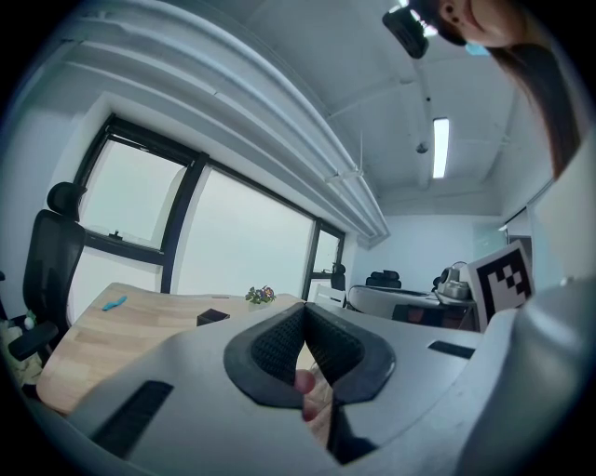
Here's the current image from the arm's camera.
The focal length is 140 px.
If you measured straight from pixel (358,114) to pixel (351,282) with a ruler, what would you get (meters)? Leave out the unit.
2.907
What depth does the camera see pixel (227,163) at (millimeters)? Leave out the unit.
1064
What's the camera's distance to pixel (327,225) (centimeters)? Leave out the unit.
228.5
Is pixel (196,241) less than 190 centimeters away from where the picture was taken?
yes
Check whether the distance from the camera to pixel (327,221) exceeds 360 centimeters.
no
